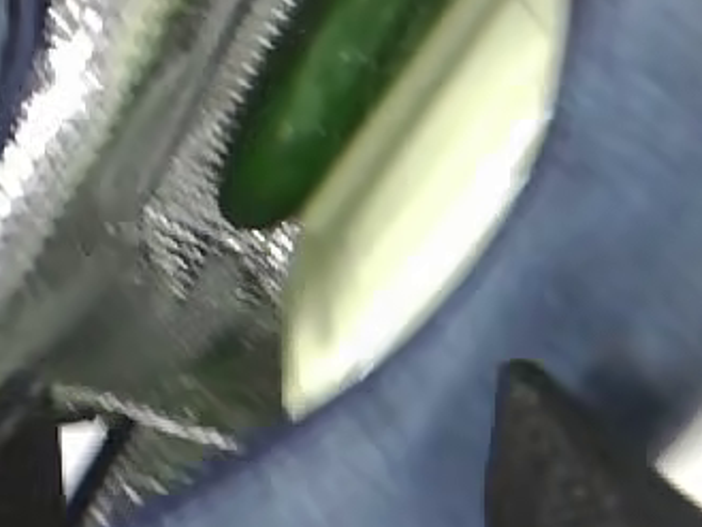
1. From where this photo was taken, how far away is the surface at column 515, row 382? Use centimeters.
11.5 cm
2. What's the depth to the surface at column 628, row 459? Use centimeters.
9.7 cm
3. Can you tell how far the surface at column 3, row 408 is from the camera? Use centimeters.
10.3 cm
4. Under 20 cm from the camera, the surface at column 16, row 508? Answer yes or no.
Yes
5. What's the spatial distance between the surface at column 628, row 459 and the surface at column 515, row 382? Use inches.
0.8 in
